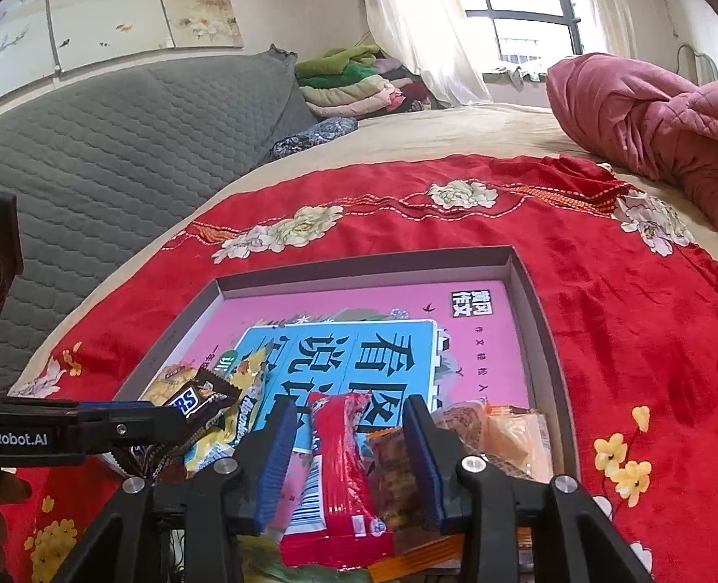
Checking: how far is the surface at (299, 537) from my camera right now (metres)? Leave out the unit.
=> 0.082
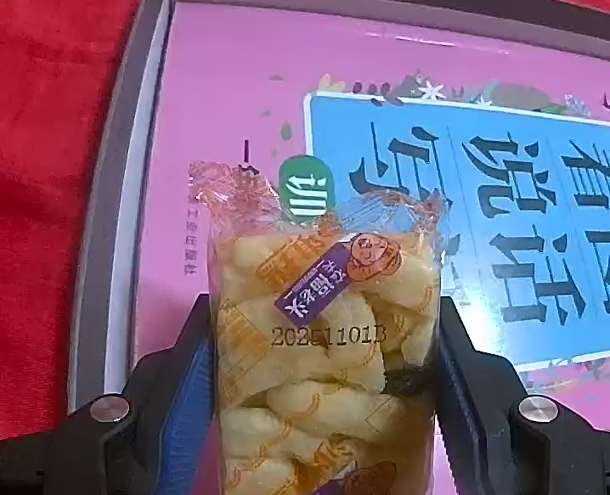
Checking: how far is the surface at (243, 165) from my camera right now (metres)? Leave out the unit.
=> 0.182
